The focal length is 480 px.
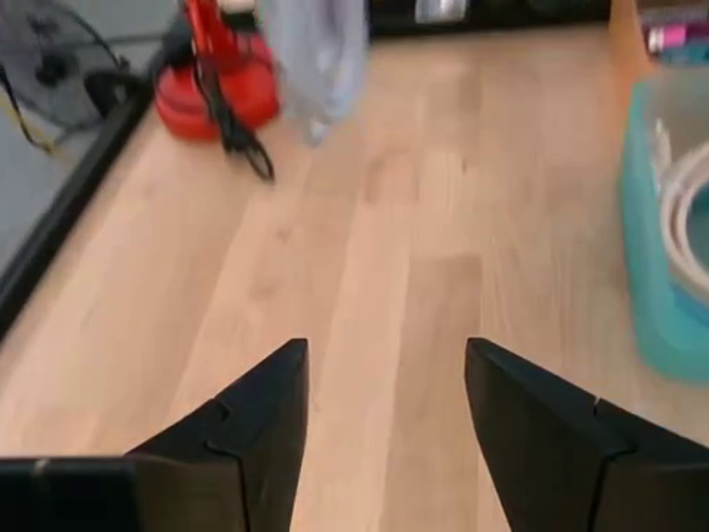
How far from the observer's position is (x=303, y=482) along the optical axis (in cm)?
26.0

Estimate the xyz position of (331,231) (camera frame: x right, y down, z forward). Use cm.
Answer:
(-1.8, -2.6, 36.6)

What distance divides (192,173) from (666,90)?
14.54 inches

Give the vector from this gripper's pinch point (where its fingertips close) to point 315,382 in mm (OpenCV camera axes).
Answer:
(-31, 51, 184)

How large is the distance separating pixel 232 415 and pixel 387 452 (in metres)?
0.213

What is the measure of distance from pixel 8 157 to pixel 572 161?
2.475 metres

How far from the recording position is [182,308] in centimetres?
34.5

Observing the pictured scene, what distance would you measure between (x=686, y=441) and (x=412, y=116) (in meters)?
0.401

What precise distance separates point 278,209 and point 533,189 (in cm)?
19.7

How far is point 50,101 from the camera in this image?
1938 mm

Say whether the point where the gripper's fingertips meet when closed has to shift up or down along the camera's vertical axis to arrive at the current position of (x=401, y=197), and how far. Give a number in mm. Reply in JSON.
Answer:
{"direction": "up", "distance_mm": 74}

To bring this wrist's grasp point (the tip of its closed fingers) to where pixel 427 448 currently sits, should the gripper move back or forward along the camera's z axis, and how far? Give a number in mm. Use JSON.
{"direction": "forward", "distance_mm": 151}

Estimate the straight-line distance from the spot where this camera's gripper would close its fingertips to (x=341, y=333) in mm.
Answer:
204

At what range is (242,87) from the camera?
1.480ft

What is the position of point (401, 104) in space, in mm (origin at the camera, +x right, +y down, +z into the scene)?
(43, -150, 445)

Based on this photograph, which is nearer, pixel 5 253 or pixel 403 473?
pixel 403 473

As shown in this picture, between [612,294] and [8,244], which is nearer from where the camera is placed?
[612,294]

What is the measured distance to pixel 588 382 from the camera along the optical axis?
267 mm

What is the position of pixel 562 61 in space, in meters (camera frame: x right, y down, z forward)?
(0.190, -0.187, 0.443)

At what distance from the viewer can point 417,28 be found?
49.9 cm

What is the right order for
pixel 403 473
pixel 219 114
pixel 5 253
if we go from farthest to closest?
pixel 5 253 → pixel 219 114 → pixel 403 473

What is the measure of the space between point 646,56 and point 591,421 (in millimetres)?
357

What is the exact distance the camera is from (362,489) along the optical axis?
9.96 inches

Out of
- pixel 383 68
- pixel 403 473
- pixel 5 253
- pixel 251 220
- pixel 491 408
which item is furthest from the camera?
pixel 5 253

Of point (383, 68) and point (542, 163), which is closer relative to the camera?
point (542, 163)

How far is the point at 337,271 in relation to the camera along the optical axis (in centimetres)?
34.2

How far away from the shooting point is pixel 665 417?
0.821 feet
